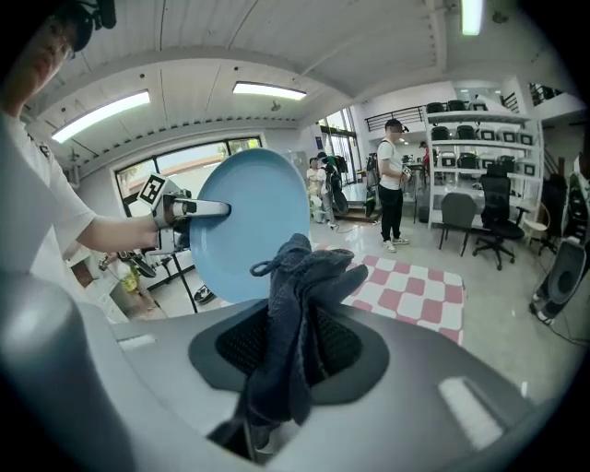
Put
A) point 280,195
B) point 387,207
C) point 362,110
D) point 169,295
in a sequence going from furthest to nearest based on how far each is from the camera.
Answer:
point 362,110, point 169,295, point 387,207, point 280,195

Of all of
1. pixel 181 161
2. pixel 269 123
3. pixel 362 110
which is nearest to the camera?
pixel 181 161

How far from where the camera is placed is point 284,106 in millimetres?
2594

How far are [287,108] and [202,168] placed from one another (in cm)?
244.9

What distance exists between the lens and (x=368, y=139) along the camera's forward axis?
495.2 cm

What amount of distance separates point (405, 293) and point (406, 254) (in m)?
1.604

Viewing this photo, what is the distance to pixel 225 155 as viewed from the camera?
2922mm

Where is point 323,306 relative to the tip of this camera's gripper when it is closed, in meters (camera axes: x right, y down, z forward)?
(0.029, 0.000, -0.016)

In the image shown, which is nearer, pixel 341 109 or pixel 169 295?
pixel 169 295

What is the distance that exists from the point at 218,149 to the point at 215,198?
11.628ft

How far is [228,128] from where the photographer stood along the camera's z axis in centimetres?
254.8

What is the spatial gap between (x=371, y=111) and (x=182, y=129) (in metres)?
6.477

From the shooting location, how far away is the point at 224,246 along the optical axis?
0.232 meters

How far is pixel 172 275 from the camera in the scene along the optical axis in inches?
89.47

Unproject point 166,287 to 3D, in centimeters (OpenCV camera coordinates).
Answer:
(-252.5, 111.6, 212.3)

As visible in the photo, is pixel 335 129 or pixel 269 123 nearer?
pixel 269 123

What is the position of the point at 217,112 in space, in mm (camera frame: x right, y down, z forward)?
(-1494, -2365, 2069)

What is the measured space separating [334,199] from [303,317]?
111.62 inches

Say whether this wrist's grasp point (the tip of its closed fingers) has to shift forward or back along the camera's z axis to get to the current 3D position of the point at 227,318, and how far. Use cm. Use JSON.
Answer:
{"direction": "back", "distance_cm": 3.5}

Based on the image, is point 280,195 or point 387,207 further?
point 387,207

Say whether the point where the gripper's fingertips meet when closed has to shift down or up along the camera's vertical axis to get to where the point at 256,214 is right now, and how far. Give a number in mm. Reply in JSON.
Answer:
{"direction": "up", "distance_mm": 82}

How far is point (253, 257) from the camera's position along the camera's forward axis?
0.218 meters

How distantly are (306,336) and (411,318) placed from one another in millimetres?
411

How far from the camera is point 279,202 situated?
0.676ft

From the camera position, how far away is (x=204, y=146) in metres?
2.591

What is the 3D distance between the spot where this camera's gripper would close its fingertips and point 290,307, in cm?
1.5

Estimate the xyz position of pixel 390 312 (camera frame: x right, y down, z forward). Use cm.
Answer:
(28.8, 23.9, 32.5)
